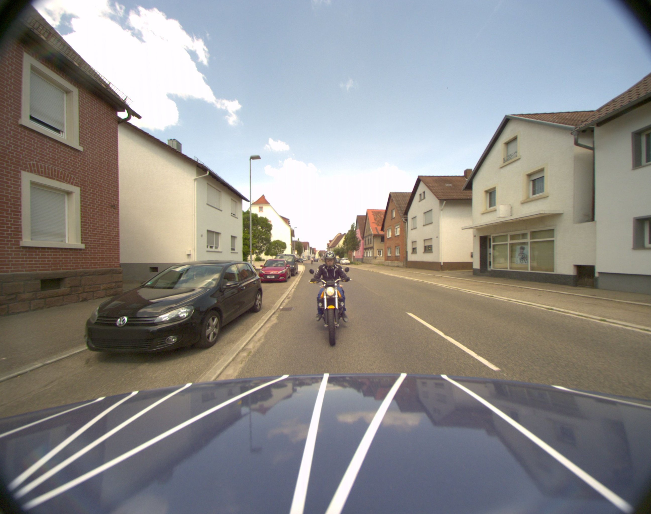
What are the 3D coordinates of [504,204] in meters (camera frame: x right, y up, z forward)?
(9.91, 3.06, 12.72)

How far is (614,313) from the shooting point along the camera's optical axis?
19.9 feet

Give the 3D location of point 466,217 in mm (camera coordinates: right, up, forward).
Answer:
(12187, 3688, 19944)

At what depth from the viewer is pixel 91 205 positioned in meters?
7.32

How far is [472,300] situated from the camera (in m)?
8.48

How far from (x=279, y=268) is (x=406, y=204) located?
22606 millimetres

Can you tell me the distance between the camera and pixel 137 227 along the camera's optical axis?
13.1 meters

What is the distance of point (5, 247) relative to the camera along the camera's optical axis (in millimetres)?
5349

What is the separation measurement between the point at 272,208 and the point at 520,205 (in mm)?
44792

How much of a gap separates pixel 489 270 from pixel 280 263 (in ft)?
44.4

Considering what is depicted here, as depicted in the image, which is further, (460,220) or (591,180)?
(460,220)

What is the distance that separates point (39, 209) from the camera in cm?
611

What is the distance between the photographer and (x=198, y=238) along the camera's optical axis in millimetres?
13534

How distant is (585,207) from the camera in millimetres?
9283

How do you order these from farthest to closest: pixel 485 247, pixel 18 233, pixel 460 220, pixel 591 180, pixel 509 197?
pixel 460 220, pixel 485 247, pixel 509 197, pixel 591 180, pixel 18 233

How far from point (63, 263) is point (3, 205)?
185cm

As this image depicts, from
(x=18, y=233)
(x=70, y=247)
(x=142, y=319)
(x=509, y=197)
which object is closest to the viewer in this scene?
(x=142, y=319)

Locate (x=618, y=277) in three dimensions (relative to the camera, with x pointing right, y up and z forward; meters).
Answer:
(9.98, -0.61, 7.82)

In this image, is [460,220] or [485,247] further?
[460,220]

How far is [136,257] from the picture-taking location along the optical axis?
13133 mm

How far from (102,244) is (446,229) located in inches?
861

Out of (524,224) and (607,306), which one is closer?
(607,306)

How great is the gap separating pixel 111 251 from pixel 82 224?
127cm
